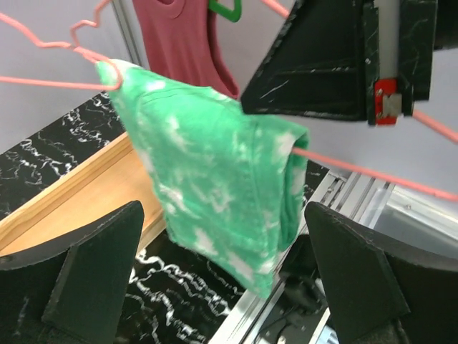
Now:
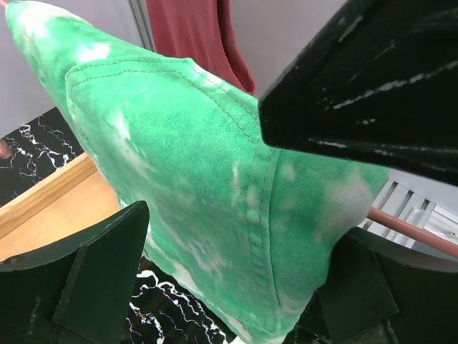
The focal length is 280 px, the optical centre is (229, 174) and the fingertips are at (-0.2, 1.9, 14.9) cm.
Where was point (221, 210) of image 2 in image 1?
[228, 159]
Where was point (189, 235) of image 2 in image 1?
[210, 187]
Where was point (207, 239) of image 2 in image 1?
[221, 184]
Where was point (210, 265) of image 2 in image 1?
[222, 205]
